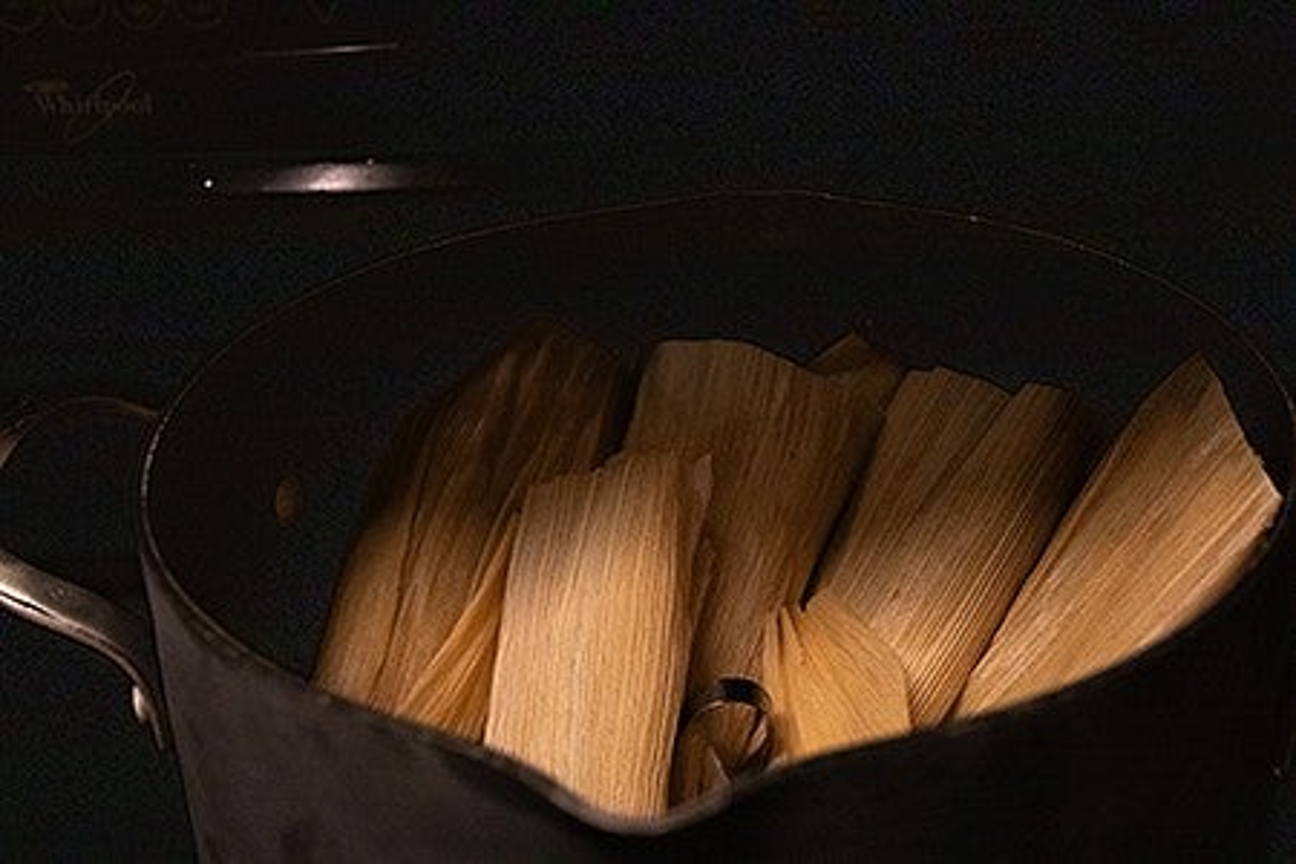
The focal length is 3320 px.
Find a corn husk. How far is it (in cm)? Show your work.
Location: (462, 505)
Edge pixels: (332, 689), (580, 338)
Apparent span = √((580 − 332)² + (689 − 338)²) = 430 px
Actual span ≈ 9.5 cm
Distance = focal length × actual span ÷ apparent span = 3320 × 9.5 ÷ 430 = 73.3 cm
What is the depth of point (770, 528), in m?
0.719
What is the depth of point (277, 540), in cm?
73.4
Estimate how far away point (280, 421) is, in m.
0.725
